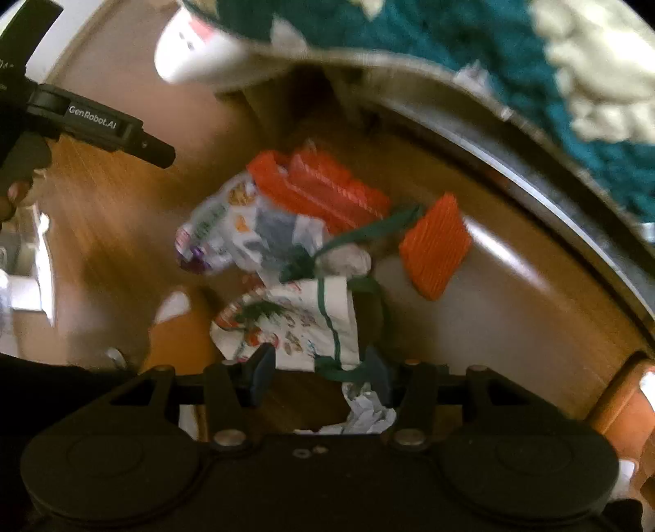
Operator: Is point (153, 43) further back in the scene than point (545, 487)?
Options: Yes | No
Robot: Yes
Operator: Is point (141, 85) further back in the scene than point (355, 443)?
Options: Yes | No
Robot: Yes
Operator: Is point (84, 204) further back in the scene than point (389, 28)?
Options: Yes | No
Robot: Yes
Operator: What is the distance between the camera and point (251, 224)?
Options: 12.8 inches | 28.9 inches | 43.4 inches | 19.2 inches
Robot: 12.8 inches
